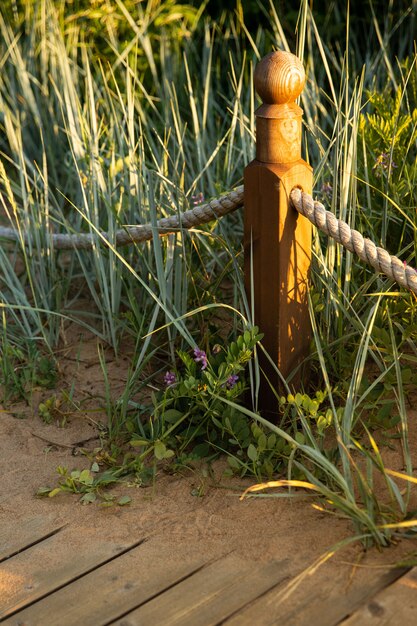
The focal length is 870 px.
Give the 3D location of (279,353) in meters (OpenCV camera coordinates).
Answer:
(0.18, 0.10, 2.20)

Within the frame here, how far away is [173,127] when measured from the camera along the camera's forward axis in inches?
139

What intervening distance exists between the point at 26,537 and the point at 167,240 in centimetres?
94

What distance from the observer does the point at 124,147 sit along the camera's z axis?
11.0 feet

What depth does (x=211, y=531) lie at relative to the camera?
1998mm

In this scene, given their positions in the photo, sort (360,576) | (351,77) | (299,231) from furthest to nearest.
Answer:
(351,77)
(299,231)
(360,576)

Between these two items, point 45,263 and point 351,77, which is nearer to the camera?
point 45,263

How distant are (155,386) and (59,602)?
84cm

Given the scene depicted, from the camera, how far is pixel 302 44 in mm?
2389

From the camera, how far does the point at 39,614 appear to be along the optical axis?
70.6 inches

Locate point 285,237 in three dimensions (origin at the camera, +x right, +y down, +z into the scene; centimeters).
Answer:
(19, -18, 210)

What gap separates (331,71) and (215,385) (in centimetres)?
230

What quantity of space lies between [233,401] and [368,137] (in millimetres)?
918

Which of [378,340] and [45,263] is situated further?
[45,263]

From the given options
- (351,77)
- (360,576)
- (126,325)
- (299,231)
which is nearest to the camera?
(360,576)

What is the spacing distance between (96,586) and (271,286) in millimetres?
822

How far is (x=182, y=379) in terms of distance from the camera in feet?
7.18

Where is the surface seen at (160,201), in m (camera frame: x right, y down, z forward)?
(-0.15, -0.35, 2.74)

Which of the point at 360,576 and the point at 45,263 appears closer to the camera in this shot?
the point at 360,576

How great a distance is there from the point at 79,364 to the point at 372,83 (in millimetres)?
1583

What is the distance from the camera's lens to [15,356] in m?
2.72

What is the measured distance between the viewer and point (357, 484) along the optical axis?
207 centimetres

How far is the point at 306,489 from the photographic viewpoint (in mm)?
2072
